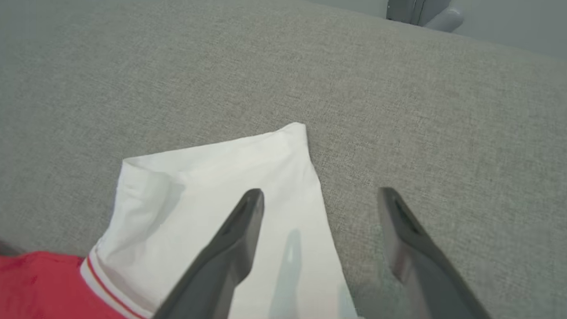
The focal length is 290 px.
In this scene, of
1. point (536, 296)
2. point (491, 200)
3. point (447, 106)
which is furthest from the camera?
point (447, 106)

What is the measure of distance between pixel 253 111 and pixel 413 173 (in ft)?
0.379

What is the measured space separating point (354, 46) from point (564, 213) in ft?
0.593

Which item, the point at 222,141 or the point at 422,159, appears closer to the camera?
the point at 422,159

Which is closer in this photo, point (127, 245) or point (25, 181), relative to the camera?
point (127, 245)

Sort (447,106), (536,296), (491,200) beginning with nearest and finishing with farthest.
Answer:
(536,296) → (491,200) → (447,106)

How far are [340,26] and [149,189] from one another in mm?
195

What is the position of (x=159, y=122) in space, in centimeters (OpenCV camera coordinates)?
(-8.9, -2.6, 21.6)

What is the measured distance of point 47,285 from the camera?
0.567ft

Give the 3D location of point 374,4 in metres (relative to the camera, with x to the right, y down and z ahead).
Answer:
(0.166, -0.281, 0.517)

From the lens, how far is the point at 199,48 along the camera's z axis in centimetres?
24.9

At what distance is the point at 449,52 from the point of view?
0.217 meters

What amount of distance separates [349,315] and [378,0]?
1.761 feet

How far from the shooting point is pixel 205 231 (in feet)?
0.545

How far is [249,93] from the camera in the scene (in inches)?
8.52

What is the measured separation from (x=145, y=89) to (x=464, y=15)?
0.512 m

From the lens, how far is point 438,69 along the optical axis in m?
0.209

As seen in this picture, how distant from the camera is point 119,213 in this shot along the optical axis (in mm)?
161

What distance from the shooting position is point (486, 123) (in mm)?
181

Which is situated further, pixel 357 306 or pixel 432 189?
pixel 432 189

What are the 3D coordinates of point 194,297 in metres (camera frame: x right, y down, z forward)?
(-0.020, 0.031, 0.065)

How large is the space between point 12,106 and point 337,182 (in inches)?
10.99

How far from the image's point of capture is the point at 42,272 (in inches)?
6.98
